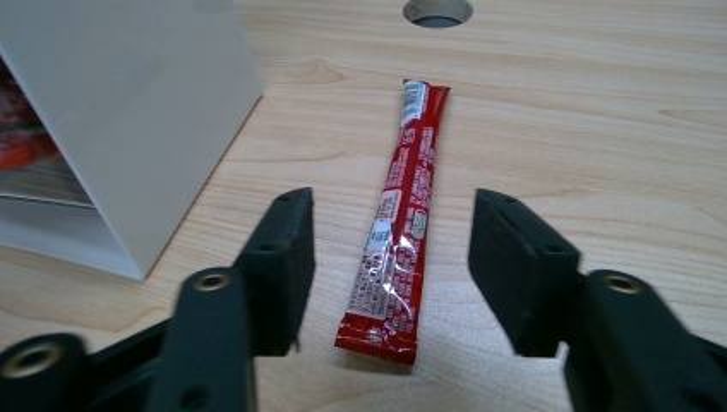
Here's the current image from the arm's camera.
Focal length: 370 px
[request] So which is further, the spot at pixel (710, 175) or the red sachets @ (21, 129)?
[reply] spot at pixel (710, 175)
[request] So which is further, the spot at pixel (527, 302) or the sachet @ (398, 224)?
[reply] sachet @ (398, 224)
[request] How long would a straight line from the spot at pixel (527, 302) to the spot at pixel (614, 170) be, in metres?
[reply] 0.135
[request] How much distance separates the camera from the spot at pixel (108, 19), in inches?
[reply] 4.7
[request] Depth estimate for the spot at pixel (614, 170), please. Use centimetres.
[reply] 17.3
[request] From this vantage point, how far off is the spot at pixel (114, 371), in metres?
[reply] 0.062
